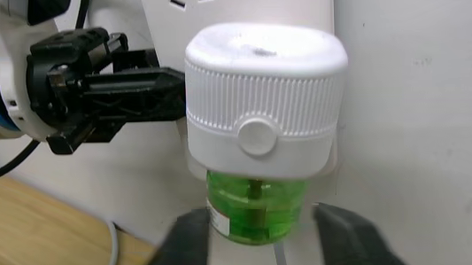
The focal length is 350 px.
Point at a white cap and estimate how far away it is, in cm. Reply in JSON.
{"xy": [266, 82], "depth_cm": 9.9}
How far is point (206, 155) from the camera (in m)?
0.119
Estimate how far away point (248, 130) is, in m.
0.106
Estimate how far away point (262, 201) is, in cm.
12.8
